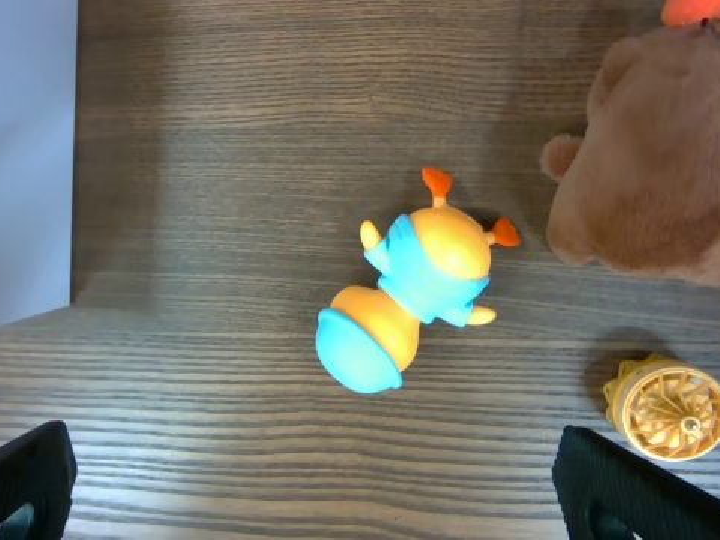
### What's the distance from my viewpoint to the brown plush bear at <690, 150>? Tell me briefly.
The distance from the camera to the brown plush bear at <690, 150> is 18.6 centimetres.

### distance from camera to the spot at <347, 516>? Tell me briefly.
From where the picture was taken, the spot at <347, 516> is about 29.3 centimetres away.

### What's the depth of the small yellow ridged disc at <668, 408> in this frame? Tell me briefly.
The camera sees the small yellow ridged disc at <668, 408> at a depth of 25.5 centimetres.

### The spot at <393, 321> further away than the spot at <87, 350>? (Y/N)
N.

